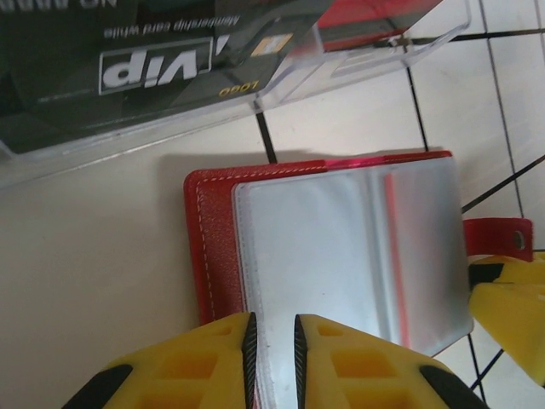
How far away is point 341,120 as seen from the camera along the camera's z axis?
0.148 m

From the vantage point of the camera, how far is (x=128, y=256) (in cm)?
9.8

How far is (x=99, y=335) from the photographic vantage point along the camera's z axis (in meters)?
0.093

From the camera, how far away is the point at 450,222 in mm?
175

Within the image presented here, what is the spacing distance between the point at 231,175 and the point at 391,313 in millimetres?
97

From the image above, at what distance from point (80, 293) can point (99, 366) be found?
21 mm

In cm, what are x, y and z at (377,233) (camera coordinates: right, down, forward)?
(4.6, 1.2, 14.6)

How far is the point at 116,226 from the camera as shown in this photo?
0.097 metres

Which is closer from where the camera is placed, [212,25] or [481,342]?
[212,25]

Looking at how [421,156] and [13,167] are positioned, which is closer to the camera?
[13,167]

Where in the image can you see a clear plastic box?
(171,69)

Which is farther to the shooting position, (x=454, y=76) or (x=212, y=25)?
(x=454, y=76)

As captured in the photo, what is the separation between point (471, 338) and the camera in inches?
7.80

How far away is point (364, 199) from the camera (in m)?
0.142

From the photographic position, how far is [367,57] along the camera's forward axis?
0.524 ft

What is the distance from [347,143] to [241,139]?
0.174 feet

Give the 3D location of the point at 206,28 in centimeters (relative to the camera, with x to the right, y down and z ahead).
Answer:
(-1.4, -3.8, 7.2)
